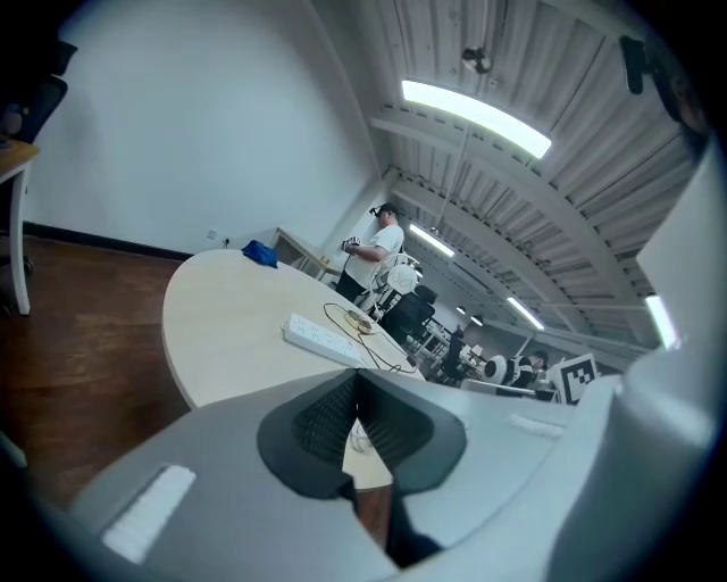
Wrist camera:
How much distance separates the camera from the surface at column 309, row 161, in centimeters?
164.1 cm.

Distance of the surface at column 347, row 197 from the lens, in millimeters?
2558 mm.

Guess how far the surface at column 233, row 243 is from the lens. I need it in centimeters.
154.2 cm.

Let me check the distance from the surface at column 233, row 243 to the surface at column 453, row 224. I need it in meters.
3.276 m.

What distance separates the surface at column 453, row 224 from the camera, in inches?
106.8 in.

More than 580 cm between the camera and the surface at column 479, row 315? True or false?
False.

